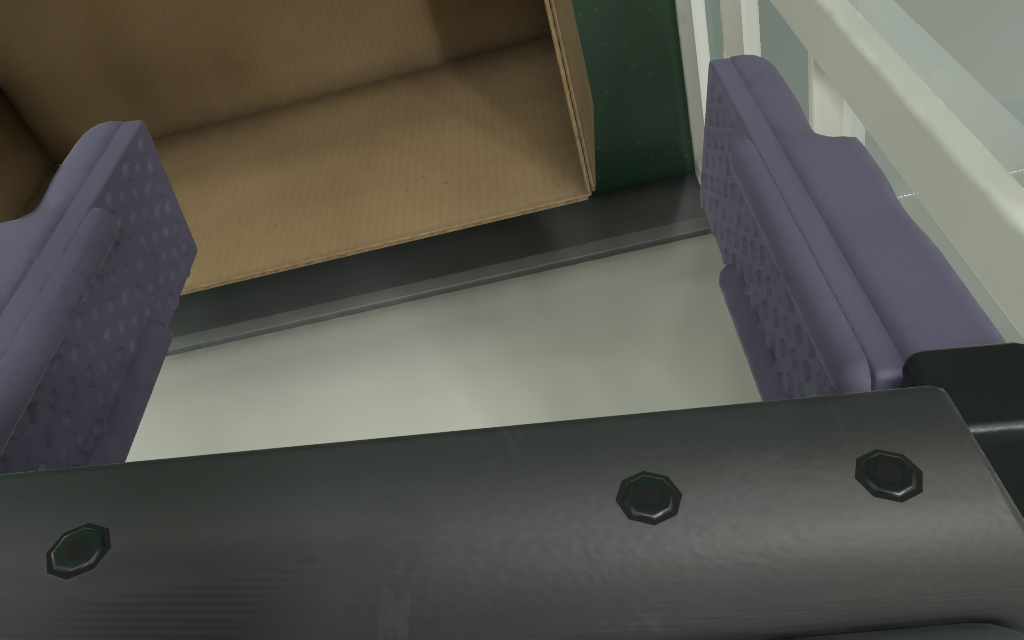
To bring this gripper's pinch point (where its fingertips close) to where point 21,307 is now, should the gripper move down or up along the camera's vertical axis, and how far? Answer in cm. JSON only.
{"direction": "down", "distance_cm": 2.7}

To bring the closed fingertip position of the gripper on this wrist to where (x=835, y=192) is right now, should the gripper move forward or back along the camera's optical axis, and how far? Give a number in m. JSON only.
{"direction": "back", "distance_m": 0.044}

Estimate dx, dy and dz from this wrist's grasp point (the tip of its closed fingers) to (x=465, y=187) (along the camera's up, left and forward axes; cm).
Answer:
(7.9, 2.4, 53.0)

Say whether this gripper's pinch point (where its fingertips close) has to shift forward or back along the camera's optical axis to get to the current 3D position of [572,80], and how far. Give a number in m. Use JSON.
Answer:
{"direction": "forward", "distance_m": 0.424}

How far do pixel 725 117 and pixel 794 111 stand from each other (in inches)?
0.44

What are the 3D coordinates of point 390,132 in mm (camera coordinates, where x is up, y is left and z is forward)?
(175, 113, 783)

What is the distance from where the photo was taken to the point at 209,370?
0.949m

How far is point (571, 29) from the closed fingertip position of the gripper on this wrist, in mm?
511

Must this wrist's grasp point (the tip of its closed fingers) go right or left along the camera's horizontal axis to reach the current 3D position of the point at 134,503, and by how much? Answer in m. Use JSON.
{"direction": "left", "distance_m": 0.016}

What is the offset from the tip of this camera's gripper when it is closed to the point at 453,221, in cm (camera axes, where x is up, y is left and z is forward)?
(4.7, 3.2, 49.7)

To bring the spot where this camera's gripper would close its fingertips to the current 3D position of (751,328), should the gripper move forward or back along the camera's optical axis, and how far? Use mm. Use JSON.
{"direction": "back", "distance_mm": 27}

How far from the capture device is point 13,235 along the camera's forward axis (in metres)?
0.116

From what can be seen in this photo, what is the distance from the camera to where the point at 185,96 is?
34.60 inches

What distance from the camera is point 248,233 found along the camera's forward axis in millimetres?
710

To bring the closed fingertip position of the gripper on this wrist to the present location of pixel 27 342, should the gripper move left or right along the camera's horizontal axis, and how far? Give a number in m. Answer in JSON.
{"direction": "left", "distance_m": 0.044}

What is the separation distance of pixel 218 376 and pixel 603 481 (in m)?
0.935

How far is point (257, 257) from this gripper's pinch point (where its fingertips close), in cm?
56.2

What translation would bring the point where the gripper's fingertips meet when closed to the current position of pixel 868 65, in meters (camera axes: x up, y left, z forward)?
(0.075, -0.159, 0.192)

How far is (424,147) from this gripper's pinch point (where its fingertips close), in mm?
611

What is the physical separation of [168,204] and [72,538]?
0.312 feet
